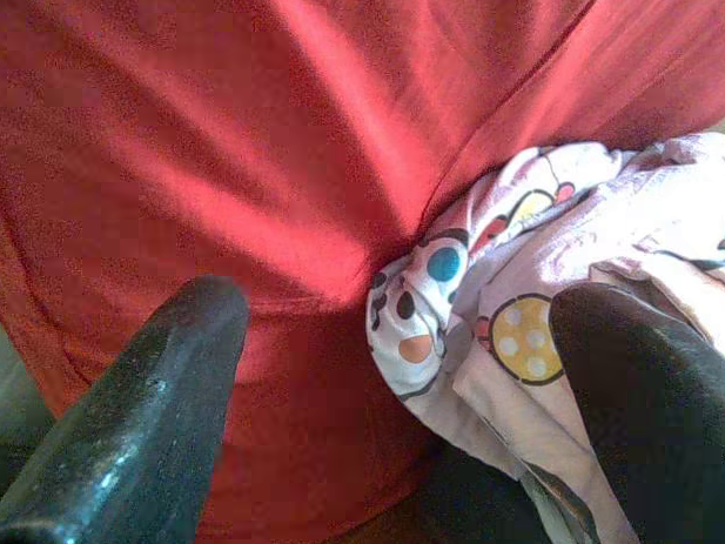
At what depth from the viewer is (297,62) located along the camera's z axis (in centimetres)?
17.9

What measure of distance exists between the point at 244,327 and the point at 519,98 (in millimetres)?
281

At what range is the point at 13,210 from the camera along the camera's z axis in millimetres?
203

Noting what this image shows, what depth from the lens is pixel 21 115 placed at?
0.166m

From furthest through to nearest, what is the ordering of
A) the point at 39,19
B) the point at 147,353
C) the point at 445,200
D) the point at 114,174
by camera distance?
the point at 445,200, the point at 114,174, the point at 39,19, the point at 147,353

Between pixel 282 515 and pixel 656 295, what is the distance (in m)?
0.445

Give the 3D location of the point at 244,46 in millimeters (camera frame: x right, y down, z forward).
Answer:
(-41, -78, 164)

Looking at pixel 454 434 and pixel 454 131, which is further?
pixel 454 434

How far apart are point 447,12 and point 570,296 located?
15.9 centimetres

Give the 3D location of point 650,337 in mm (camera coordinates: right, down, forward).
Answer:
(45, 10, 72)

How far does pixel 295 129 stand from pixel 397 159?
0.087 m

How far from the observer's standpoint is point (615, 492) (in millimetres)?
78

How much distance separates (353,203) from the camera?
0.288 meters

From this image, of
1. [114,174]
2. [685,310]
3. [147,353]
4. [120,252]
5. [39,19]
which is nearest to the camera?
[147,353]

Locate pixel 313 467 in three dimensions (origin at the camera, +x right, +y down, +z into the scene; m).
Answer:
(-0.055, 0.214, 0.515)

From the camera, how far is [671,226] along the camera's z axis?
39.5cm

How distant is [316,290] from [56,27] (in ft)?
0.720

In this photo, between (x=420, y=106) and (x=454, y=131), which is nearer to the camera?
(x=420, y=106)

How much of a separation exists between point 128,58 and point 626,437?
0.565ft

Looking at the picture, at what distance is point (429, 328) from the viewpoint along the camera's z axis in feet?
1.223

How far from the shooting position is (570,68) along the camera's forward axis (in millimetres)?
320

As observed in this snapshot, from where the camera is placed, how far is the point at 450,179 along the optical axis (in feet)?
1.223

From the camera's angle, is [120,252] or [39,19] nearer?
[39,19]
